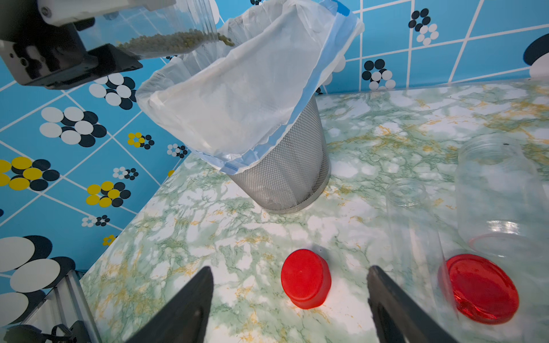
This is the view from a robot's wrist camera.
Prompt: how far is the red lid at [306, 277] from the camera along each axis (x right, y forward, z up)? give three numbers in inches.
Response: (1.1, 10.4, -5.6)

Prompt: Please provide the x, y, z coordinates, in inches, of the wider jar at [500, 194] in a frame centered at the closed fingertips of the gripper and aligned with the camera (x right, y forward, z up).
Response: (11.9, 6.8, 0.6)

